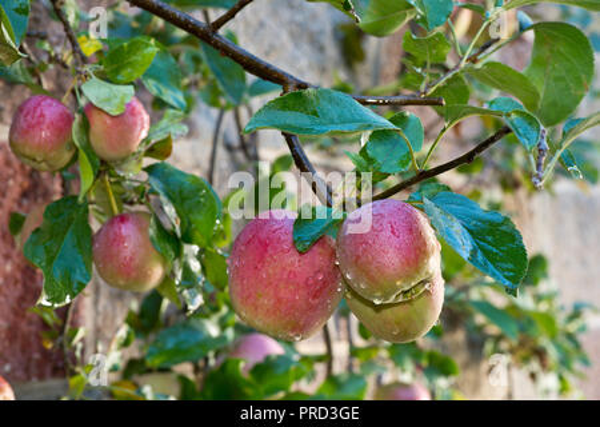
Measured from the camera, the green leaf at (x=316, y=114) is 53.8 cm away.
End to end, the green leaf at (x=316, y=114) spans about 7.2 cm.
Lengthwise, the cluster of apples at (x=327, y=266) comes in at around 11.6 cm.
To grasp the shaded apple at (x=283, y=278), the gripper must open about 6.5 cm.
